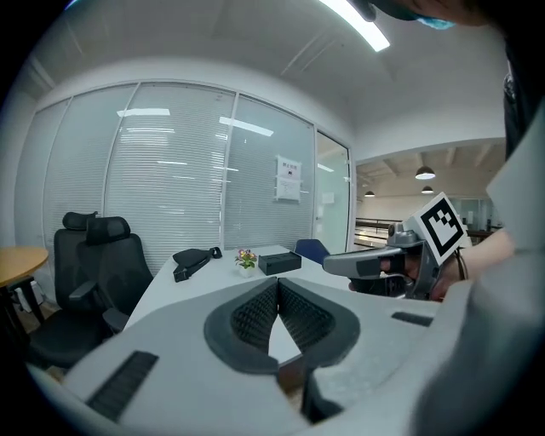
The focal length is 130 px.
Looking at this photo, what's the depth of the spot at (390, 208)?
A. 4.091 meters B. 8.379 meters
A
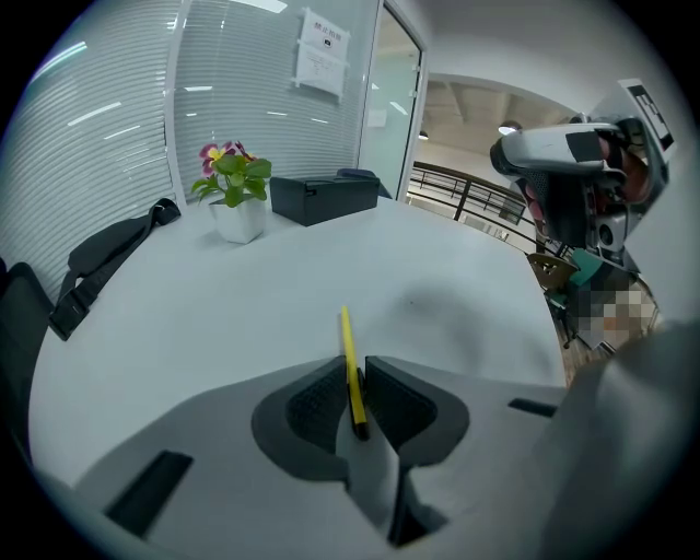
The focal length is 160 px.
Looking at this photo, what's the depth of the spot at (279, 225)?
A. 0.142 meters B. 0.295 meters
B
